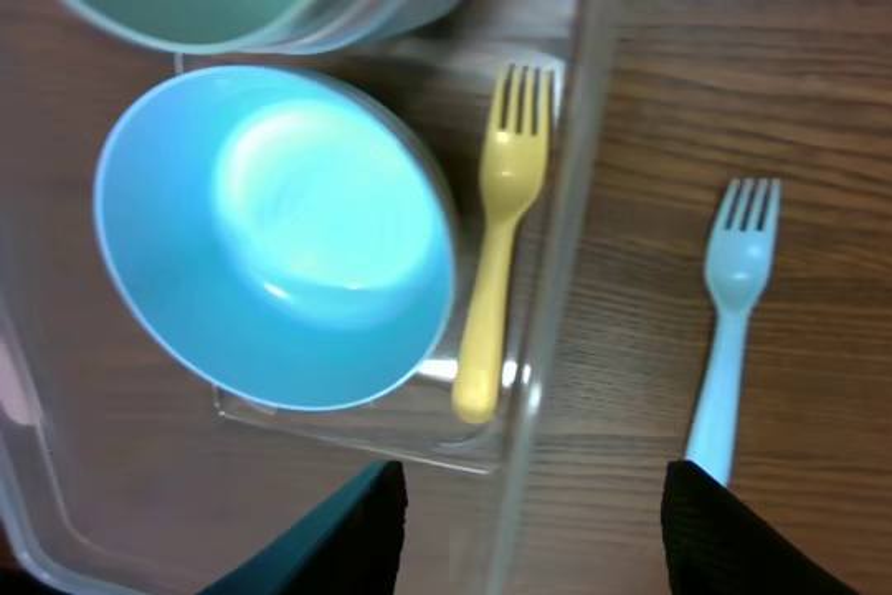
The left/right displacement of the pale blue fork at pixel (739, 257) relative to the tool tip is 8.5 cm to the right.
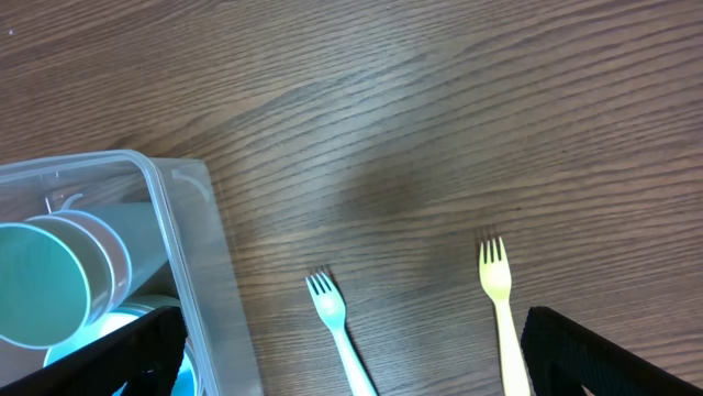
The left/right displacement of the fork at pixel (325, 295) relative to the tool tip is 2.1 cm to the left.
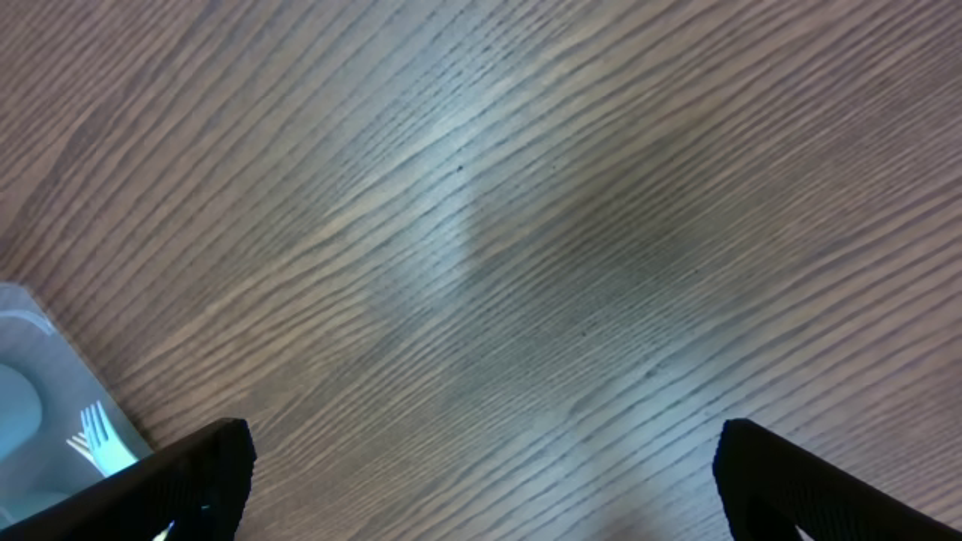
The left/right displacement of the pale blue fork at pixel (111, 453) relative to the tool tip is 22.9 cm to the left.
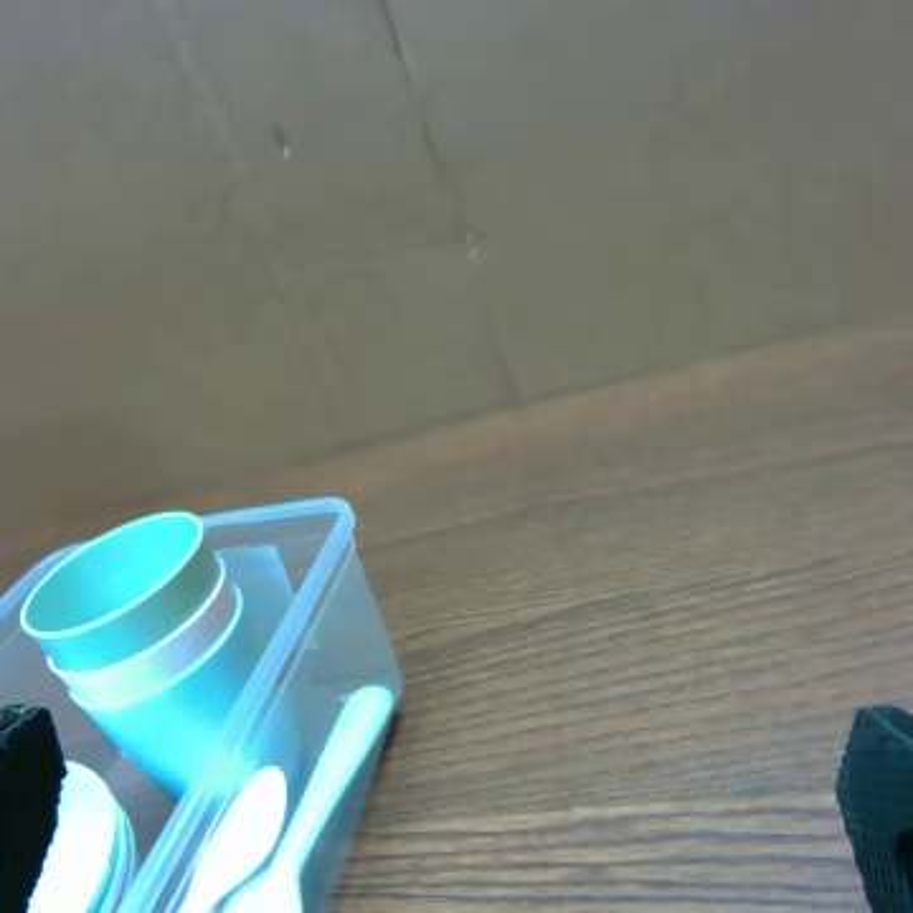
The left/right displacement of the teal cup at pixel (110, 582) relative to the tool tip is 13.9 cm to the left.
